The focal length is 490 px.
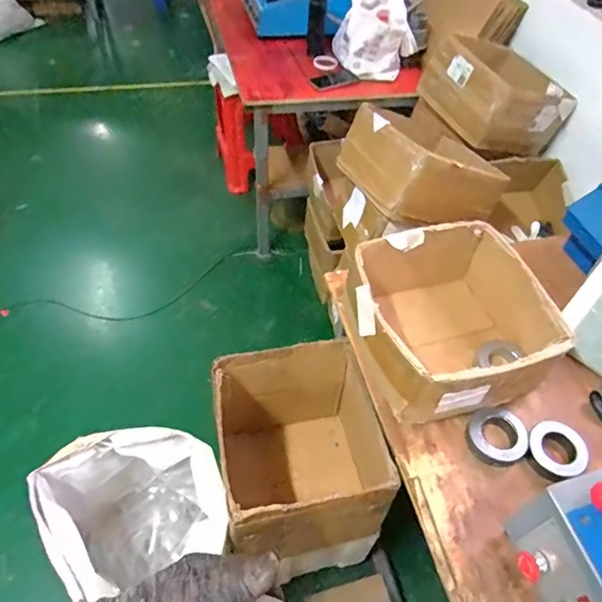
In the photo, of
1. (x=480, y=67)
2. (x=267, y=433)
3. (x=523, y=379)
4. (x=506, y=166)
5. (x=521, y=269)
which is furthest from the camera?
(x=506, y=166)

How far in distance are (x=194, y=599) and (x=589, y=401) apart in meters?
0.889

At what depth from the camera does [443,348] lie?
0.985 metres

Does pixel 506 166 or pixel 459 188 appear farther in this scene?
pixel 506 166

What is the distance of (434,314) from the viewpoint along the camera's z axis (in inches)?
41.22

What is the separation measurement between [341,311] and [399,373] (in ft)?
0.914

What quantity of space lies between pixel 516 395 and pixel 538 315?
0.158 meters

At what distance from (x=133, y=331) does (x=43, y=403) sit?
13.95 inches

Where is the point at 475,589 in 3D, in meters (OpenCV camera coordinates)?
(0.264, 0.437, 0.715)

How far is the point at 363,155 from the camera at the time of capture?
1.201m

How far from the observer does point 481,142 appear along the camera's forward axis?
1.304 meters

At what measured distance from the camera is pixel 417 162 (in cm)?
107.4

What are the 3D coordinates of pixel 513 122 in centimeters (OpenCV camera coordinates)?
(56.4, -47.3, 128.2)

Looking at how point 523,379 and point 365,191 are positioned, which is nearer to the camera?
point 523,379

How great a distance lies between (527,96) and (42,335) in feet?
5.522

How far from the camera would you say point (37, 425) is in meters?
1.508

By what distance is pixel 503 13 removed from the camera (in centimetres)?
149.4

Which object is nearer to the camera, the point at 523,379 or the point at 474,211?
the point at 523,379

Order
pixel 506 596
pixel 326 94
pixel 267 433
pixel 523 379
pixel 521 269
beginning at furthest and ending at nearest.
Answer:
pixel 326 94 → pixel 267 433 → pixel 521 269 → pixel 523 379 → pixel 506 596

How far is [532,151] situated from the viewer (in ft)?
4.636

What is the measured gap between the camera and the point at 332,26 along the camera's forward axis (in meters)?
1.701

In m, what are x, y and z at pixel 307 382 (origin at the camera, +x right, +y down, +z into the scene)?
(0.015, 0.181, 1.077)

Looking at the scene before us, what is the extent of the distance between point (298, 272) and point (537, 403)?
124.4 centimetres
